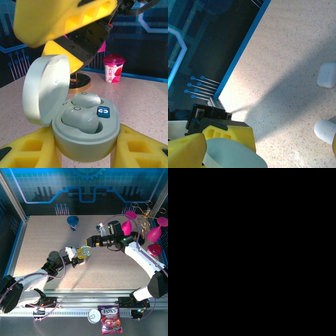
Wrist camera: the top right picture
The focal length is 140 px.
In this image, the lid seen at column 236, row 158 sits on the gripper's left.
The up/down move of the end effector in its own frame that lines it up with the lid seen at column 236, row 158 is 2 cm down.
